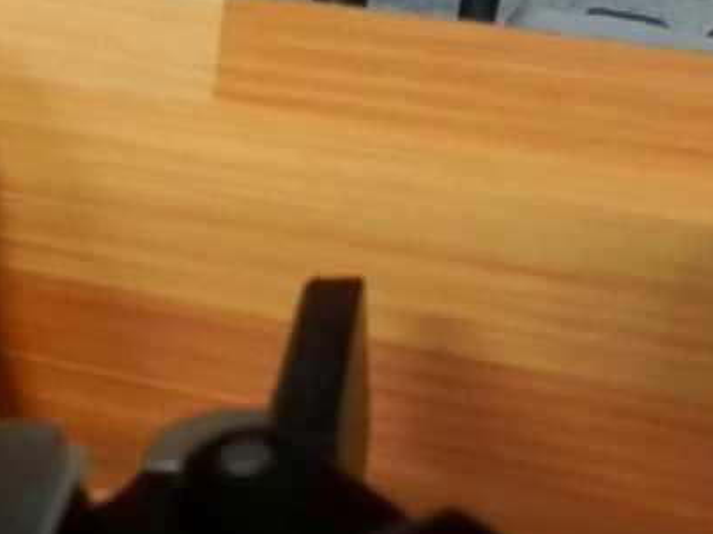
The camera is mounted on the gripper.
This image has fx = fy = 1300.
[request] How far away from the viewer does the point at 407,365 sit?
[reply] approx. 0.184 metres
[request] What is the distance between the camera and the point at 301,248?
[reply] approx. 0.189 metres
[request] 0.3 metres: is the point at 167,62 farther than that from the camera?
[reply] no
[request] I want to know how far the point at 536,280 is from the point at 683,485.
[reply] approx. 0.034 metres
